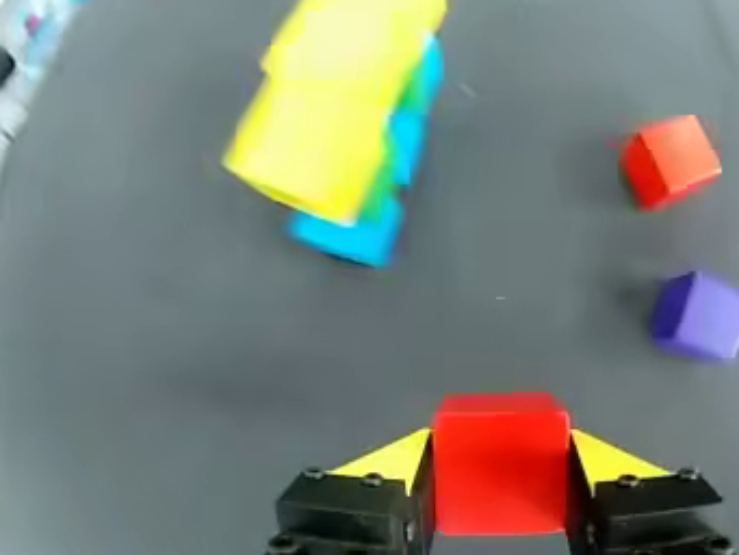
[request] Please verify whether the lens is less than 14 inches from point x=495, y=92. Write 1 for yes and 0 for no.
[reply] 1
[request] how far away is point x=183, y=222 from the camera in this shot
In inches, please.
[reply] It's about 9.2 inches away.
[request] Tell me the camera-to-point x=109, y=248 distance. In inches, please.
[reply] Somewhere near 9.8 inches.
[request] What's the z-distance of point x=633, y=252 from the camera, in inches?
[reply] It's 7.0 inches away.
